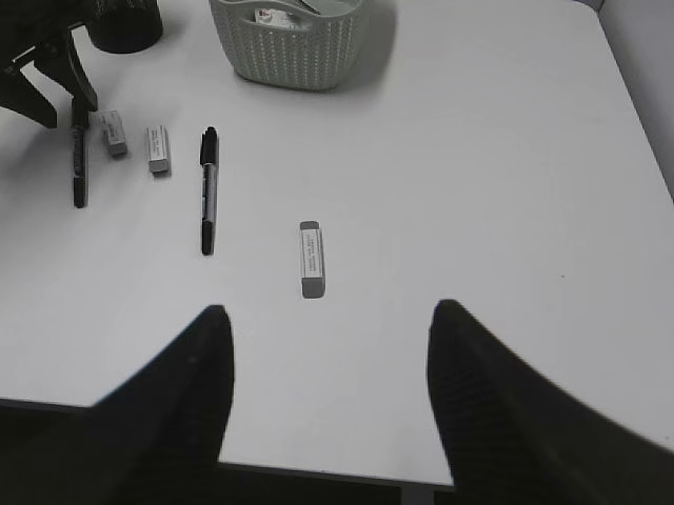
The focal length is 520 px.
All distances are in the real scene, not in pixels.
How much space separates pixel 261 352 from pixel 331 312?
0.057 meters

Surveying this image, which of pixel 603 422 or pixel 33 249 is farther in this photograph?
pixel 33 249

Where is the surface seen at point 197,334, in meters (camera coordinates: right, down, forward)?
(-0.027, 0.019, 0.100)

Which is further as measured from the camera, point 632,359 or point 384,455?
point 632,359

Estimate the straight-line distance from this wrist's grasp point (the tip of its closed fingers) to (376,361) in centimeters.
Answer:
24.6

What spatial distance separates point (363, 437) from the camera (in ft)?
1.073

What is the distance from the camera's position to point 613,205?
17.77 inches

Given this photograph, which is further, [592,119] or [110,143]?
[592,119]

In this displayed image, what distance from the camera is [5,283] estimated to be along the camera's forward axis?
1.256 ft

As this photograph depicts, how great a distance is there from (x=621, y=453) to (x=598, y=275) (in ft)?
1.251

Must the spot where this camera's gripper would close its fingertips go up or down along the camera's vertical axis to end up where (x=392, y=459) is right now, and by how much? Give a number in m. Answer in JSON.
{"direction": "down", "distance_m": 0.114}

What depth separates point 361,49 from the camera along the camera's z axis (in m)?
0.577

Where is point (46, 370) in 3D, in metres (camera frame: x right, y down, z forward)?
(-0.193, 0.091, 0.345)

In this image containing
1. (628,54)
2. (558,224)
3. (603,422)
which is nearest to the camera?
(603,422)

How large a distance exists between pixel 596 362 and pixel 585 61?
36.5 centimetres

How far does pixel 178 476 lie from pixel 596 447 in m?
0.061

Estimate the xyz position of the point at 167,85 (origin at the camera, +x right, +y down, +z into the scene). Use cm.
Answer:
(-17.3, -15.0, 52.7)

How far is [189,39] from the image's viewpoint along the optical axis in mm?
576

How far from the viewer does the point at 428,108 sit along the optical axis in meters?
0.520

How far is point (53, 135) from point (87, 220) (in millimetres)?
114

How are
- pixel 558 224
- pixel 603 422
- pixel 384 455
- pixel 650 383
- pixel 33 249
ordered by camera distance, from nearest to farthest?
pixel 603 422
pixel 384 455
pixel 650 383
pixel 33 249
pixel 558 224

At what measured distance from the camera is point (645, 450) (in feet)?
0.217

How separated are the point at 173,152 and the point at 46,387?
0.222 metres

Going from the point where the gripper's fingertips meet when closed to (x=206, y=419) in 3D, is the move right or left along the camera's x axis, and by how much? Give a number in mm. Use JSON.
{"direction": "left", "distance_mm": 24}

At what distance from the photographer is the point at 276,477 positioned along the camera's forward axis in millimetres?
320

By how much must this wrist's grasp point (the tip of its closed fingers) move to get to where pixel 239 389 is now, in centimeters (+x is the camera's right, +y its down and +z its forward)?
(-6.4, 7.8, 22.1)

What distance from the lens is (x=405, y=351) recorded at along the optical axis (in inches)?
14.26
